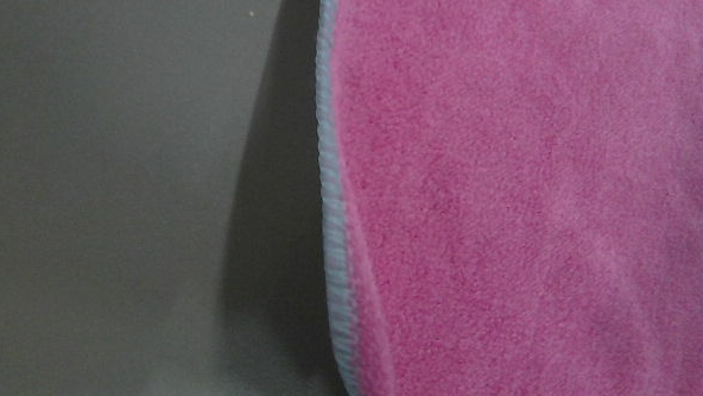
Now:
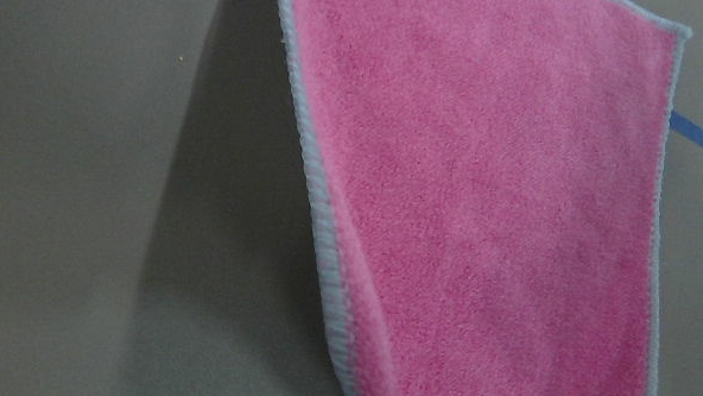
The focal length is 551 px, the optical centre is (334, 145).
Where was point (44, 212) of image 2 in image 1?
[104, 189]
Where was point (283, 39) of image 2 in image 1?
moved
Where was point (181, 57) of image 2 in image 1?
[253, 14]
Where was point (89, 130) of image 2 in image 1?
[153, 95]
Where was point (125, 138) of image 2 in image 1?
[192, 105]
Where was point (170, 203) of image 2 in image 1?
[243, 181]
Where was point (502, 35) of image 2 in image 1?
out of view
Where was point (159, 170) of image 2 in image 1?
[231, 143]
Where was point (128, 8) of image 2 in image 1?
out of view
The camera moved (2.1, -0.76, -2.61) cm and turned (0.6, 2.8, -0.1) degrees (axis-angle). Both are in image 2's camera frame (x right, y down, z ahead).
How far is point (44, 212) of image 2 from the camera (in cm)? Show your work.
In image 1: (104, 189)
Lens distortion: small
Corrected for the turn = (104, 189) rotated by (-0.6, -2.8, 0.1) degrees = (71, 195)
Parallax in x = 71 − 44 = 27 px
Pixels from centre = 71 − 334 = -263 px
Depth = (focal length × move right − pixels from centre × move ahead) / parallax = (551 × 2.1 − (-263) × (-2.61)) / 27 = (1157.1 − 686.43) / 27 = 470.67 / 27 = 17.4 cm
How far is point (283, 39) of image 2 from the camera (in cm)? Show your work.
In image 1: it moved, so can't triangulate
Depth by eye ≈ 20.7 cm
